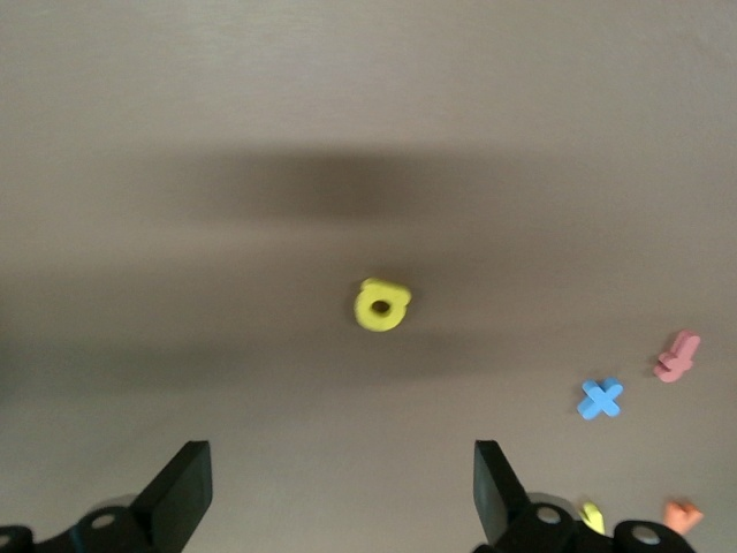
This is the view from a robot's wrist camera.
Q: What is the direct line distance between point [433, 126] and point [366, 20] (millimeters)? No need to be exact.
A: Approximately 51mm
Q: Which is the closer of the two, point [62, 27] or point [700, 298]?
A: Point [62, 27]
Q: From the camera's point of view, how much farther is point [656, 464] than point [433, 126] (millimeters)? No need to be exact.
A: Approximately 104mm
Q: Can you tell how far point [283, 139] is from the camera (millimeters)? No need to be exact.
A: Approximately 196mm
Q: From the camera's point of view, which is nearer: point [366, 20] or point [344, 501]?
A: Point [366, 20]
Q: Work out how far point [344, 501] is from point [62, 27]. I need it in millimeters. No need to be exact.
A: Approximately 282mm
Q: Determine the distance from point [656, 464] to point [700, 298]. I need it in millimeters. No need to be exact.
A: Approximately 126mm
